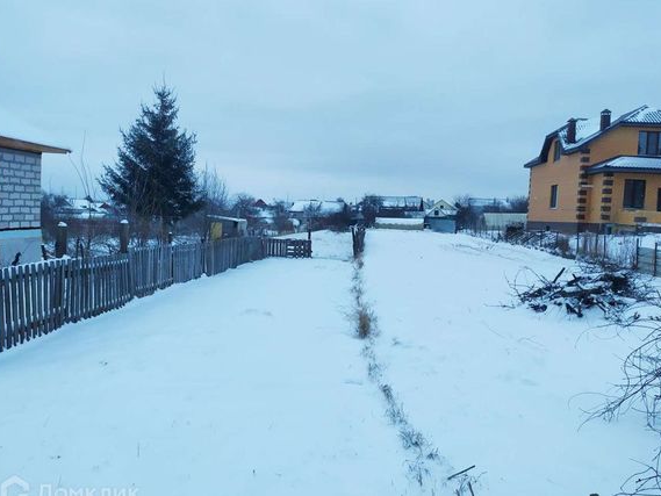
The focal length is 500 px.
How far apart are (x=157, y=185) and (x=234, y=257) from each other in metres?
8.08

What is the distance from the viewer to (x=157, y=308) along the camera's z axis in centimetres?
1002

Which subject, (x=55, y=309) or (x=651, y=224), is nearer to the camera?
(x=55, y=309)

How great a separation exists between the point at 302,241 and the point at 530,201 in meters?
22.7

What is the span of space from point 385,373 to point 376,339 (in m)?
1.60

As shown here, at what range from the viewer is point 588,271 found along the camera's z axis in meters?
9.85

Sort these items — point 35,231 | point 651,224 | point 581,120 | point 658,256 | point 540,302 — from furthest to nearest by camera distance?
point 581,120 → point 651,224 → point 658,256 → point 35,231 → point 540,302

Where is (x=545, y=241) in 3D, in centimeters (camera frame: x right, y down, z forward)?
(1200, -39, 2788)

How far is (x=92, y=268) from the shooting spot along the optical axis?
8810 millimetres

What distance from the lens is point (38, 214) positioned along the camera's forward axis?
44.1ft

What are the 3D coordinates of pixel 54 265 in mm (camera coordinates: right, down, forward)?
(-4207, 266, 7757)

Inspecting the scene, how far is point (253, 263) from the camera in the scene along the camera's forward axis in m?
20.9

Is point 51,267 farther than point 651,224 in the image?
No

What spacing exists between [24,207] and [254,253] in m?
9.97

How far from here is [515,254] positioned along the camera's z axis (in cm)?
2302

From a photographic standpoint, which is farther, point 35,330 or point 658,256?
point 658,256

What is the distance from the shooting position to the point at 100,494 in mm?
3357

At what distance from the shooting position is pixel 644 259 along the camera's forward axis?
16623 millimetres

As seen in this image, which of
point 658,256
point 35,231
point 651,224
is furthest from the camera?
point 651,224

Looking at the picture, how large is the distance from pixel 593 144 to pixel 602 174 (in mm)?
2083

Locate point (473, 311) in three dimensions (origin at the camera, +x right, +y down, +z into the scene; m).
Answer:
(2.59, 1.16, 9.06)

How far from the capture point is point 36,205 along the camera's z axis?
526 inches

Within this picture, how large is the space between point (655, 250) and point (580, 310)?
31.4 ft
